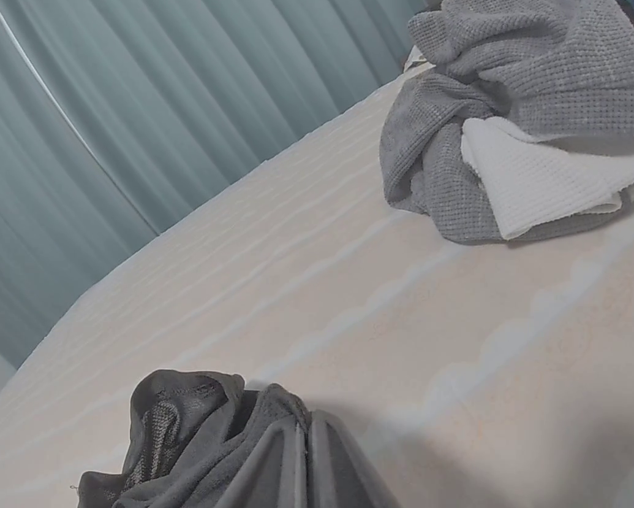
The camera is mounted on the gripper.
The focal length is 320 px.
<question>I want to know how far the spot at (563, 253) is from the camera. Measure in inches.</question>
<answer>approx. 5.4 in</answer>
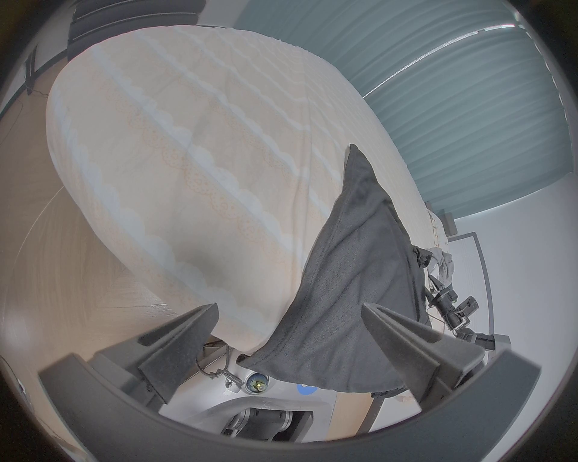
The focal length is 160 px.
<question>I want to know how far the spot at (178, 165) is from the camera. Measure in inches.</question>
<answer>approx. 4.0 in</answer>
